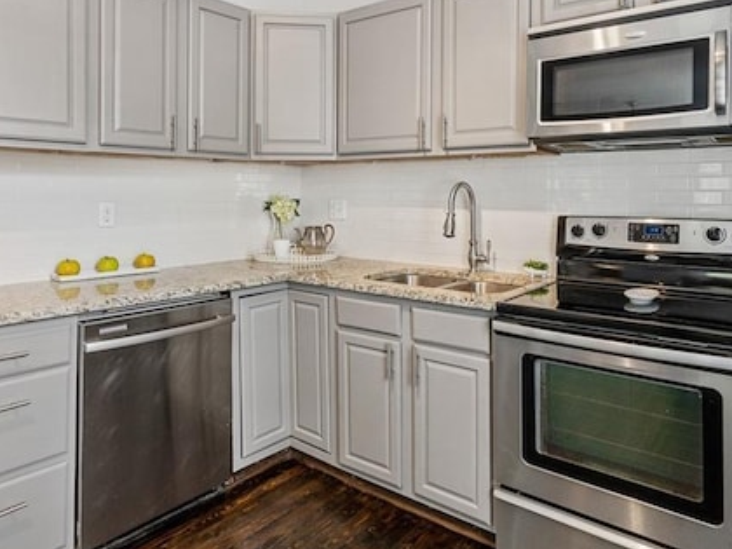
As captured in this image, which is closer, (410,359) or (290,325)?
(410,359)

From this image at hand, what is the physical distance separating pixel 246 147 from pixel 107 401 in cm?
138

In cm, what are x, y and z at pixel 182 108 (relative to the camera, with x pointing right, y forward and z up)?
(-83, 258, 75)

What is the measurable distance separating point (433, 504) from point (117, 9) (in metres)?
2.35

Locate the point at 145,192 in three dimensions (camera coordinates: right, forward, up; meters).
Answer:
(-1.08, 2.84, 0.41)

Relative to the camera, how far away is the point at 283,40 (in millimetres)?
2861

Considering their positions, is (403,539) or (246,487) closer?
(403,539)

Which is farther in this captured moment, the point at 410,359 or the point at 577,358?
the point at 410,359

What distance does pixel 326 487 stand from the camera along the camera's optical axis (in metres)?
2.66

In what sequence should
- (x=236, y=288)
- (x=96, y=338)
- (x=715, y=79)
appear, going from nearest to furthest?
(x=715, y=79) → (x=96, y=338) → (x=236, y=288)

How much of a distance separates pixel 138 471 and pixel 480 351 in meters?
1.34

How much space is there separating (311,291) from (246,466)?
83 cm

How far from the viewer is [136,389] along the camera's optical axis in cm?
218

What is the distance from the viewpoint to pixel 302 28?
2.86 meters

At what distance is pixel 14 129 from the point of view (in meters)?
2.08

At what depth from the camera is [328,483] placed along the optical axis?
2.69 meters

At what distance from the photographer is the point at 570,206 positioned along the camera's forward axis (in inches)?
96.4

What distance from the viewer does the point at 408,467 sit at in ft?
7.76

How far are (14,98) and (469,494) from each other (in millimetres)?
2186

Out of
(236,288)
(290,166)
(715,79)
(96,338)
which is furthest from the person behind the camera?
(290,166)

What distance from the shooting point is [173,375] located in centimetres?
229

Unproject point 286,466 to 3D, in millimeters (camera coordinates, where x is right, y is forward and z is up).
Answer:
(-380, 2865, -922)

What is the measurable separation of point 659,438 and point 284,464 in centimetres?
178
